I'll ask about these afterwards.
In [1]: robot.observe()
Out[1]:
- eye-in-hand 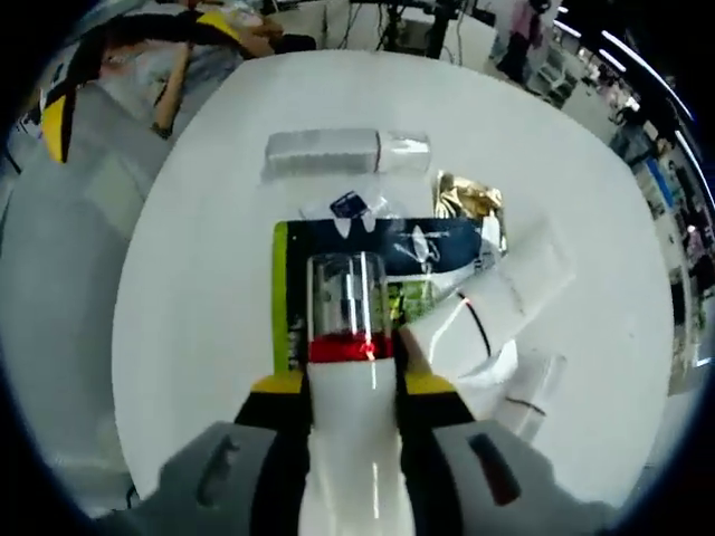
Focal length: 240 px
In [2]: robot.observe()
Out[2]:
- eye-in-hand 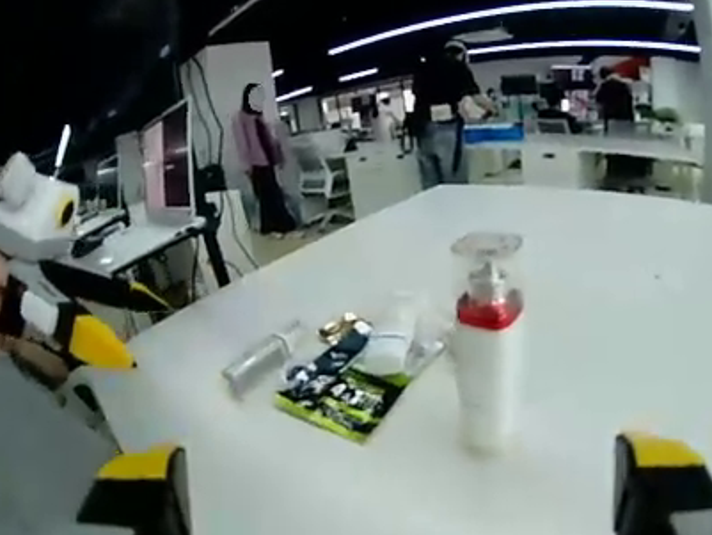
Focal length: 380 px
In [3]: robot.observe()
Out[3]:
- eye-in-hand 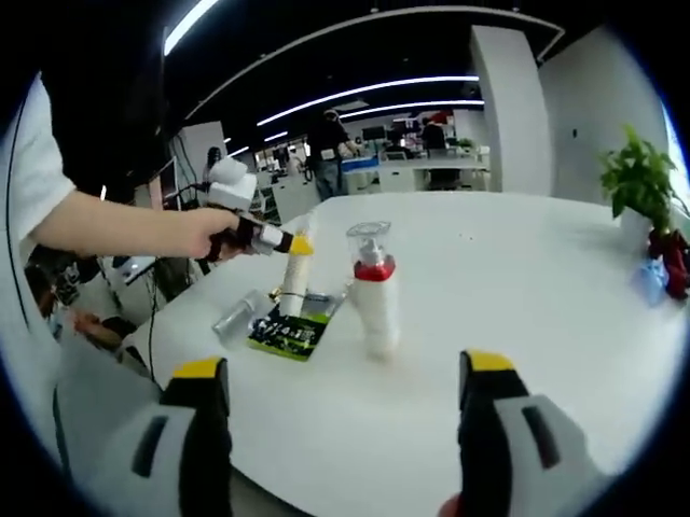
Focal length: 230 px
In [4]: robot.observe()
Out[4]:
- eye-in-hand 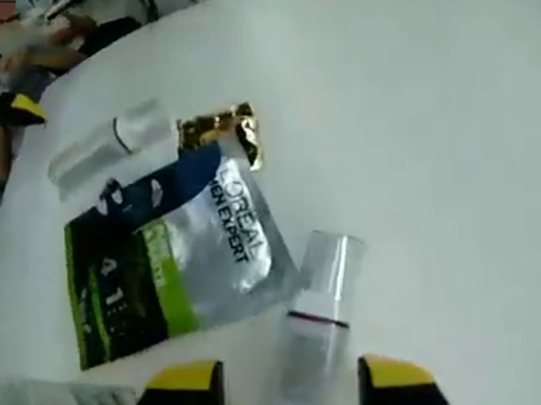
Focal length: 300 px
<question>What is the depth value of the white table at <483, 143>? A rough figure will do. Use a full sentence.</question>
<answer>In this image, the depth of the white table at <483, 143> is roughly 7 inches.</answer>
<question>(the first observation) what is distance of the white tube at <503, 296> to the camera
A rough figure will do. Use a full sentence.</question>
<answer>The distance between the lens and the white tube at <503, 296> is 4 inches.</answer>
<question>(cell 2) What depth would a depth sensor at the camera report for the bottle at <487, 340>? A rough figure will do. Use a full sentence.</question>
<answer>By my estimate, the bottle at <487, 340> is 8 inches from the camera.</answer>
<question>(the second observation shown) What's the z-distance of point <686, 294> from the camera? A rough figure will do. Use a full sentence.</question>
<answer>The estimated depth of point <686, 294> from the camera is 14 inches.</answer>
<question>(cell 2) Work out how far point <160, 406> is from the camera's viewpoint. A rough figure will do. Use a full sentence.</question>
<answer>The z-distance from the camera to point <160, 406> is 15 inches.</answer>
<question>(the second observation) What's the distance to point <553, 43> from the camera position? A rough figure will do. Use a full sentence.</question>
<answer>The distance from the camera to point <553, 43> is 170 inches.</answer>
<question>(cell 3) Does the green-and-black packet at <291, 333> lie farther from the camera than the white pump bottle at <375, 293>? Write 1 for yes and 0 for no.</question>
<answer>1</answer>
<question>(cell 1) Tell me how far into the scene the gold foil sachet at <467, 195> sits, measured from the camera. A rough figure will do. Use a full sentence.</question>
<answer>The gold foil sachet at <467, 195> appears at a camera distance of 6 inches.</answer>
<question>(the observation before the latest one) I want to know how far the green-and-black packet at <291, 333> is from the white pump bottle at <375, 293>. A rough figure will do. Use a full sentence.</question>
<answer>Going straight from the green-and-black packet at <291, 333> to the white pump bottle at <375, 293> covers 7 inches.</answer>
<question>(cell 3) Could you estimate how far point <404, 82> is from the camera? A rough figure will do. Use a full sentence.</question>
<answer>The camera depth at point <404, 82> is 136 inches.</answer>
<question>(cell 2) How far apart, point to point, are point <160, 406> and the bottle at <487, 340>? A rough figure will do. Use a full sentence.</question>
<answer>The distance separating point <160, 406> and the bottle at <487, 340> is roughly 15 inches.</answer>
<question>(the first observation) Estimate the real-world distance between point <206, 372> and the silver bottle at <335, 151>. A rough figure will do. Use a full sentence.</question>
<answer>The silver bottle at <335, 151> lies at a distance from point <206, 372> of about 7 inches.</answer>
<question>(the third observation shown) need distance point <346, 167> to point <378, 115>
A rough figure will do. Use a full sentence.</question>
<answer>Going straight from point <346, 167> to point <378, 115> covers 138 inches.</answer>
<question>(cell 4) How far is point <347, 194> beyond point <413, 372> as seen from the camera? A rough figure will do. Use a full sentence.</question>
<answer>Depth-wise, point <347, 194> exceeds point <413, 372> by 4 inches.</answer>
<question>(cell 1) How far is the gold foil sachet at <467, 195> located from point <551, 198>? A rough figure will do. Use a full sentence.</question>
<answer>The actual distance between the gold foil sachet at <467, 195> and point <551, 198> is close to 5 inches.</answer>
